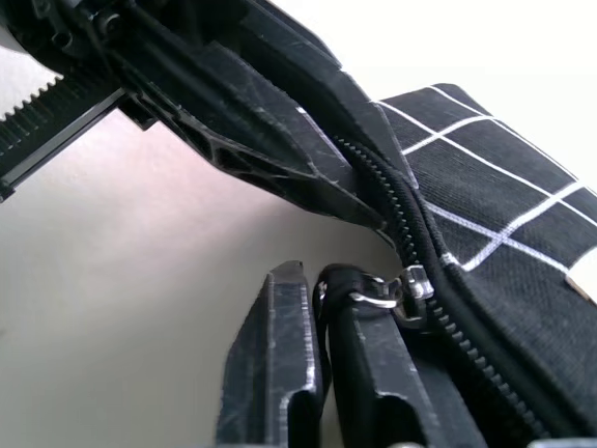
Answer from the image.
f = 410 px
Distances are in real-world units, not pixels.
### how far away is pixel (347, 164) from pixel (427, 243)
1.0 inches.

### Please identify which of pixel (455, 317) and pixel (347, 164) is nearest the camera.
Pixel (455, 317).

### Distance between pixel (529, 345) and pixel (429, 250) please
0.9 inches.

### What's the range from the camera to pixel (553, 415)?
2.5 inches.

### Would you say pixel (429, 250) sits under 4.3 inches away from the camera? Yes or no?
Yes.

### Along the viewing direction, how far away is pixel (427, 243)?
3.1 inches.

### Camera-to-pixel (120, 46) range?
3.8 inches.

